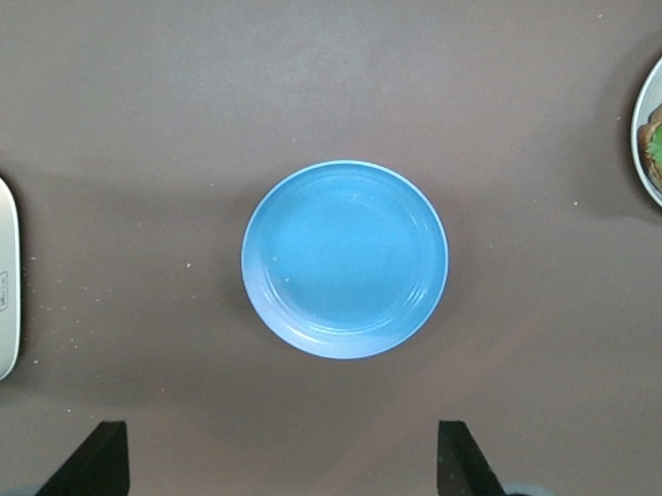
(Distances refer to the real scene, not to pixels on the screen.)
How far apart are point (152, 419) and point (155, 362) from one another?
0.07 meters

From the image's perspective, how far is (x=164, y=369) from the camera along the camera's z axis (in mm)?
554

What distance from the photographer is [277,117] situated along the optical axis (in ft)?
1.63

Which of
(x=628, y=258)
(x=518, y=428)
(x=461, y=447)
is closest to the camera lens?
(x=461, y=447)

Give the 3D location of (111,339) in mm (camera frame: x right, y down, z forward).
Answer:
(-229, 95, 544)

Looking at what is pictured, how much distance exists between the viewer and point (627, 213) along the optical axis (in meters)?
0.53

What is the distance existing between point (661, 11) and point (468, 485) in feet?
1.74

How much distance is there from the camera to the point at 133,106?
48.9 centimetres

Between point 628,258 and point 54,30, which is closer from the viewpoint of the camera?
point 54,30

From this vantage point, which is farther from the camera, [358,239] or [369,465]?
[369,465]

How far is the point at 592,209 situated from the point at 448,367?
0.713ft

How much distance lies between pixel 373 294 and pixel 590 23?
326 millimetres

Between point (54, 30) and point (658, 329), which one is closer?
point (54, 30)

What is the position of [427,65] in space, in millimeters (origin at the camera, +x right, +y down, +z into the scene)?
(91, -171, 488)

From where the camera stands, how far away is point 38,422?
0.56 metres

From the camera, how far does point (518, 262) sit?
1.761 feet

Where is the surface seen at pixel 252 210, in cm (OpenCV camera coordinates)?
(-7.7, -3.7, 51.6)

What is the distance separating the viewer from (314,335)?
534mm

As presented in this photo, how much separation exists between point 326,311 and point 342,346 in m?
0.04

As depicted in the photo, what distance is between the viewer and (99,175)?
19.80 inches

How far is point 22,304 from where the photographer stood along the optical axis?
0.53 metres

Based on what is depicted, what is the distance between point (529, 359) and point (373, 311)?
178 mm

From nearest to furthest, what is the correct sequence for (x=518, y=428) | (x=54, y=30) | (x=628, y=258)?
(x=54, y=30)
(x=628, y=258)
(x=518, y=428)
